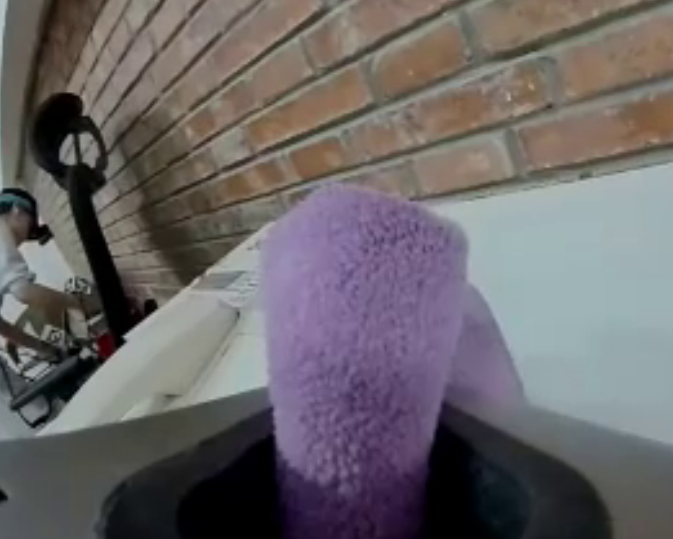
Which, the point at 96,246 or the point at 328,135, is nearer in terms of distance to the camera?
the point at 328,135

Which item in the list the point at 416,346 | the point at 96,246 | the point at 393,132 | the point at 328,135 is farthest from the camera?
the point at 96,246

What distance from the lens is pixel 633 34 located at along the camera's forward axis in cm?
21.7

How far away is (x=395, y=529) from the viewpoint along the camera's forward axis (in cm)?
7.3

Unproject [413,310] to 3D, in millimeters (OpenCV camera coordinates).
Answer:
(14, 8, 70)

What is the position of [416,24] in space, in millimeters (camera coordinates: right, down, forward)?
(75, -230, 315)

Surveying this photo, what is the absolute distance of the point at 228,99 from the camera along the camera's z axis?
21.07 inches

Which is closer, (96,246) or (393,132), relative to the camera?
(393,132)

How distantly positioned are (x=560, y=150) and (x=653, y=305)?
194mm

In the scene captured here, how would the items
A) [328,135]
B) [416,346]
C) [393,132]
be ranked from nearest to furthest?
1. [416,346]
2. [393,132]
3. [328,135]

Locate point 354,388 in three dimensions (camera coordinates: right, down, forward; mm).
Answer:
(3, 21, 68)

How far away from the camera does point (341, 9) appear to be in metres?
0.35

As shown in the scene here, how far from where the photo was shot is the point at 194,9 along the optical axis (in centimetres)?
46.8

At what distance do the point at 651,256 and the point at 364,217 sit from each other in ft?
0.73

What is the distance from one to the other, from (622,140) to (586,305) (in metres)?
0.18

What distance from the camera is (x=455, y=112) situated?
34.9cm

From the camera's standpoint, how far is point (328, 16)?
0.36 metres

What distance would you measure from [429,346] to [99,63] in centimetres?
97.8

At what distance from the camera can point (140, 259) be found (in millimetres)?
1247

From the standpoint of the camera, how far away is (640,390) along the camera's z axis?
143 mm

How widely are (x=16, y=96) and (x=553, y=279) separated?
64.57 inches

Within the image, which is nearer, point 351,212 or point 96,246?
point 351,212

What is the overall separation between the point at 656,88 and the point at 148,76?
76.6cm
